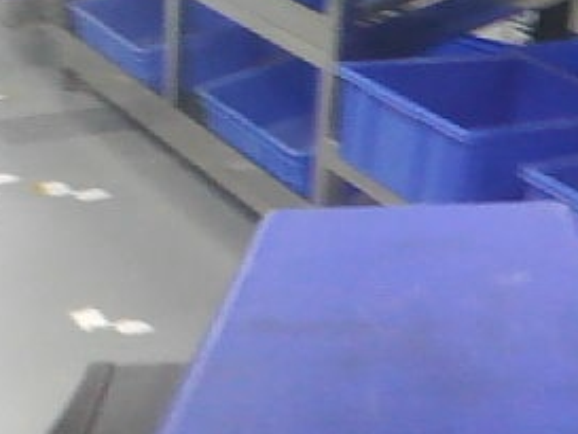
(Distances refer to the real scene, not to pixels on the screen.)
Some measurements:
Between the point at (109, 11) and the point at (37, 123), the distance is 33 cm.
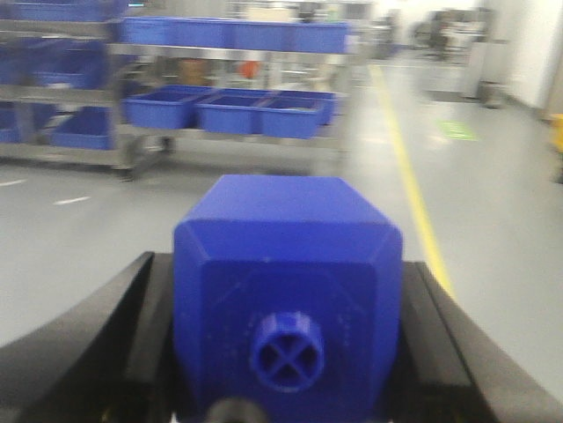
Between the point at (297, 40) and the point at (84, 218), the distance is 145 cm.
